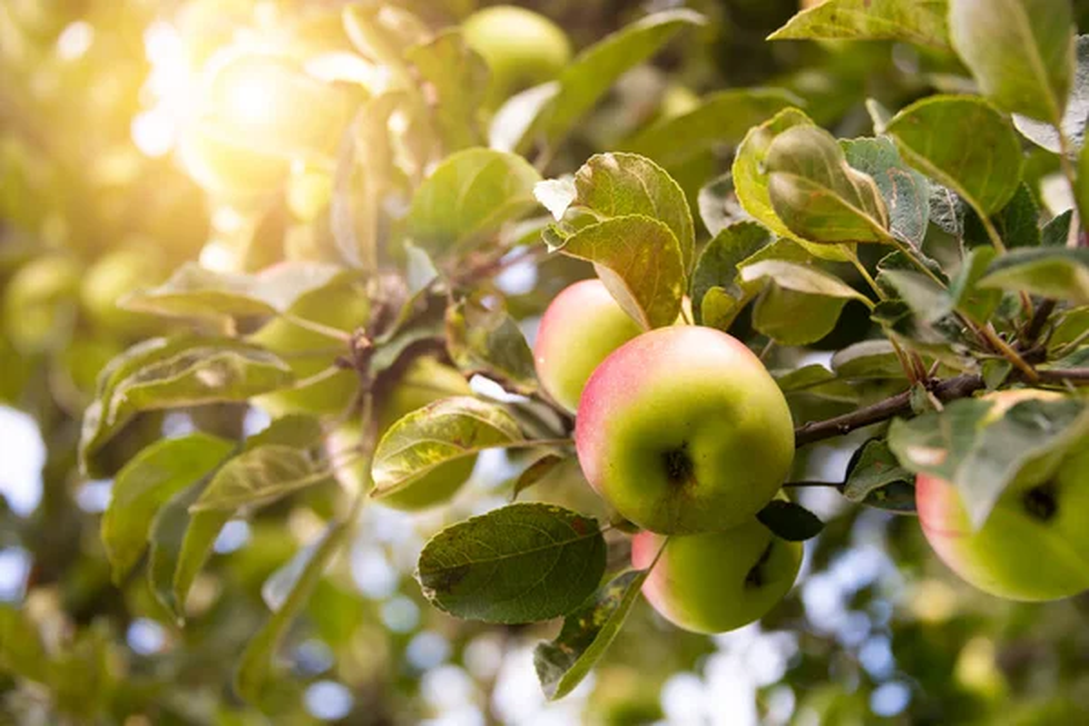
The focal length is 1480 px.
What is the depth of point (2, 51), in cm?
106.7
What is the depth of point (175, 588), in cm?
55.5
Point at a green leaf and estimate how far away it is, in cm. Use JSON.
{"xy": [233, 291], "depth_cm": 54.3}
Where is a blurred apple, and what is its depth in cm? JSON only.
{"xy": [120, 285], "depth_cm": 94.8}
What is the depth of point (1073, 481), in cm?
40.9
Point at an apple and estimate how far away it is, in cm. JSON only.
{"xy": [685, 431], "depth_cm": 42.8}
